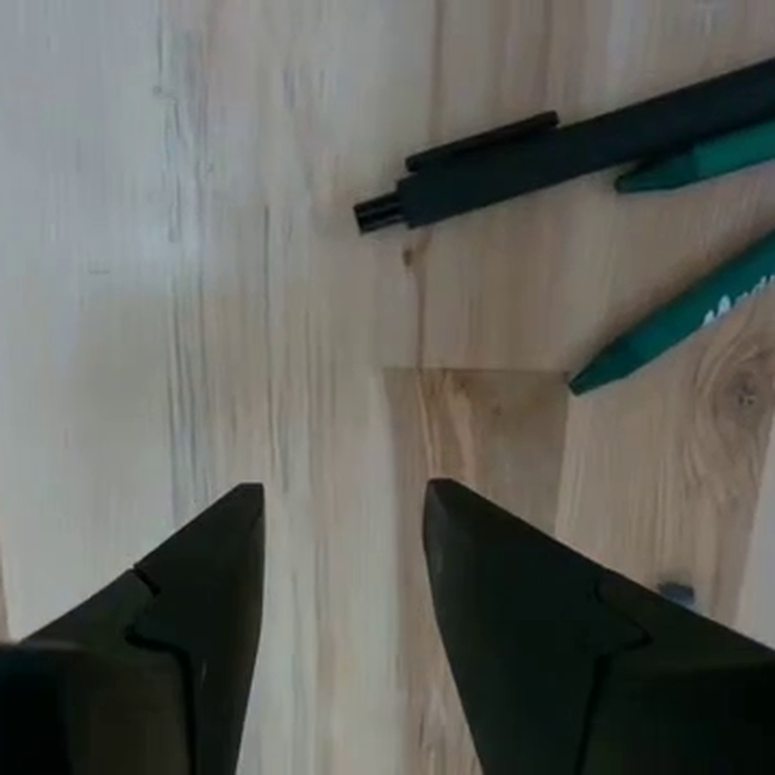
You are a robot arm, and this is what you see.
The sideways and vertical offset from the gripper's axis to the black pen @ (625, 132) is 0.054 m to the right and 0.057 m up.
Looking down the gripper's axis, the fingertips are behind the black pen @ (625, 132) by 0.043 m.
